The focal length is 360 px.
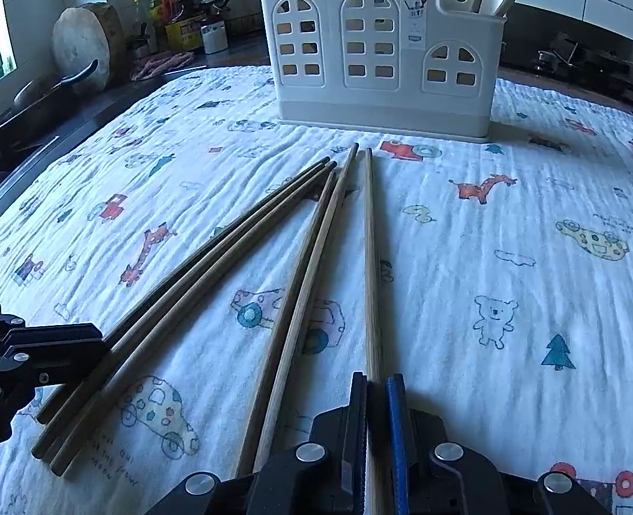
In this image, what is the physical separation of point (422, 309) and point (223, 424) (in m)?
0.093

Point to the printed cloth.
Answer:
[547,250]

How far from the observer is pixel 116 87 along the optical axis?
0.773 metres

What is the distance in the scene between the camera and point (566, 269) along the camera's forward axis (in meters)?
0.148

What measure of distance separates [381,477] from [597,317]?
0.123m

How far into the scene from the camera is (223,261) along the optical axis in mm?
176

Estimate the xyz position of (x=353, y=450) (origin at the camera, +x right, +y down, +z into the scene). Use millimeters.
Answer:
(7, 44, 73)

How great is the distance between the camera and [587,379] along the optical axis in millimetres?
106

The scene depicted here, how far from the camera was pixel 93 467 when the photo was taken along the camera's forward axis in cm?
10.9

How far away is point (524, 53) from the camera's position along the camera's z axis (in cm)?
58.6

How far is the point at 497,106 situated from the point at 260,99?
25.7 cm

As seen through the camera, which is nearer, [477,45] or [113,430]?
[113,430]

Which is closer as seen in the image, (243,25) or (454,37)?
(454,37)

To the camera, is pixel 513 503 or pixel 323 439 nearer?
pixel 513 503

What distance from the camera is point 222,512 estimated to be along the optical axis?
6.1 centimetres

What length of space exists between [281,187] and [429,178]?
0.303 feet

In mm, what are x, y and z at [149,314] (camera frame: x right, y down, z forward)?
(-82, 25, 159)

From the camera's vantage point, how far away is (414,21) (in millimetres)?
204
